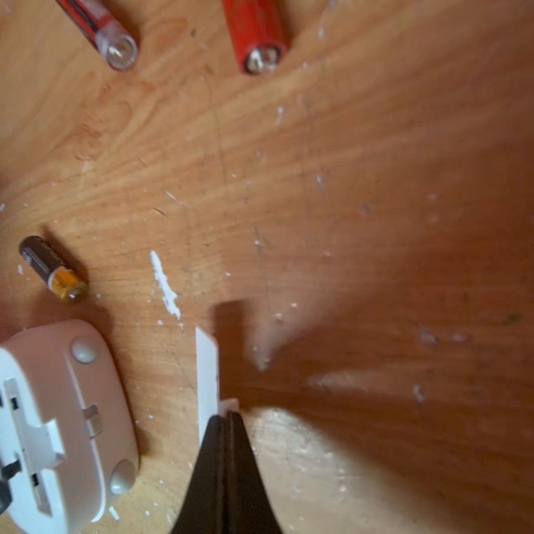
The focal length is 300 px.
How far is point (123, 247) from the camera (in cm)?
13.7
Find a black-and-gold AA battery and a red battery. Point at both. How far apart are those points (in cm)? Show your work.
Black-and-gold AA battery: at (67, 286), depth ≈ 15.0 cm
Red battery: at (254, 25), depth ≈ 7.8 cm
Difference across the image ≈ 11.1 cm
Depth difference = 15.0 - 7.8 = 7.2 cm
Straight-line distance = √(difference across the image² + depth difference²) = √(11.1² + 7.2²) = 13.2 cm
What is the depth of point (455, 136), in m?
0.065
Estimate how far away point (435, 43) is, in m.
0.065
